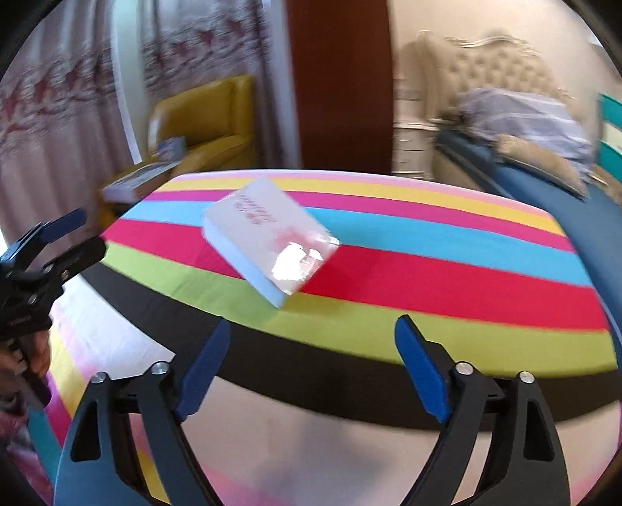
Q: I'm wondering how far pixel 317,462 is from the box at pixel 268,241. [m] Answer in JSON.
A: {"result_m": 0.144}
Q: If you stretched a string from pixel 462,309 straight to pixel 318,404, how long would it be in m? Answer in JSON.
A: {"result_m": 0.130}
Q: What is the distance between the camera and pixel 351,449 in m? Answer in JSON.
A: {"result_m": 0.100}
